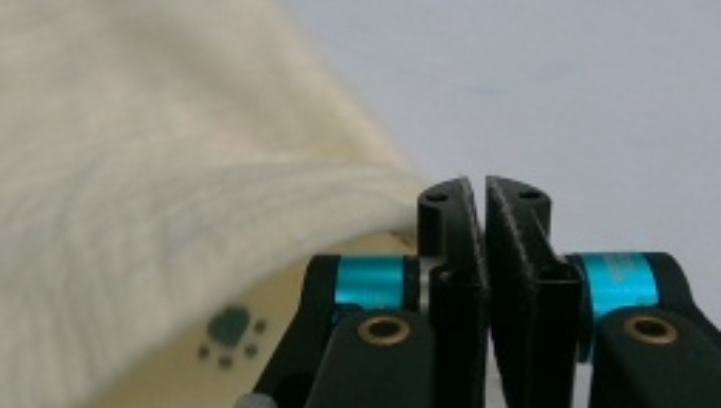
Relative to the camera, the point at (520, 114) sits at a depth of 19.7 centimetres.
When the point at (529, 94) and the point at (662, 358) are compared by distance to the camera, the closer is the point at (662, 358).
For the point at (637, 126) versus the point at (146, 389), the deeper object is the point at (637, 126).
